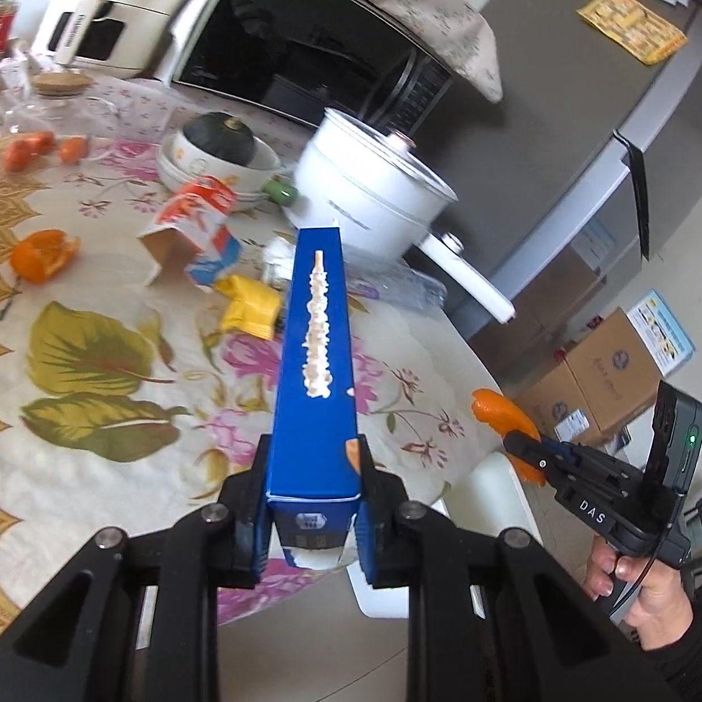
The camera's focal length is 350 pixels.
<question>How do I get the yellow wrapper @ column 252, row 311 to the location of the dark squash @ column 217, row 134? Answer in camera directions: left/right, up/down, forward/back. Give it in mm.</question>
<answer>69 mm to the left, 237 mm up and 92 mm forward</answer>
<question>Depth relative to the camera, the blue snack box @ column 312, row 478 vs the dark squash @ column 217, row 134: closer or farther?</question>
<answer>Closer</answer>
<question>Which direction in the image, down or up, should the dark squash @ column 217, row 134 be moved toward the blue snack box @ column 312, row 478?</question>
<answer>Down</answer>
